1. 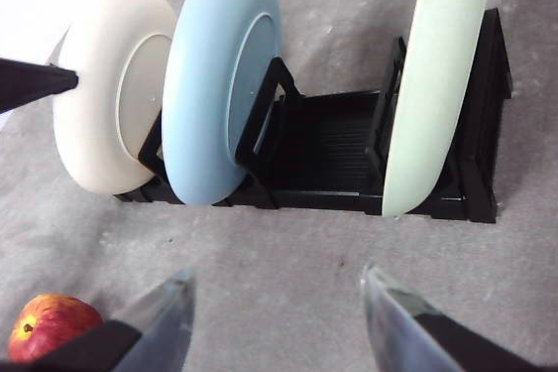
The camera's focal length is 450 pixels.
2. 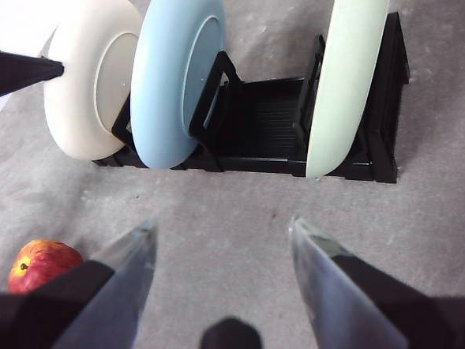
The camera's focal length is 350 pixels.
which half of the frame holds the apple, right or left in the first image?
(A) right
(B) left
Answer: B
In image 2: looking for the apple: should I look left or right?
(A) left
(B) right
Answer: A
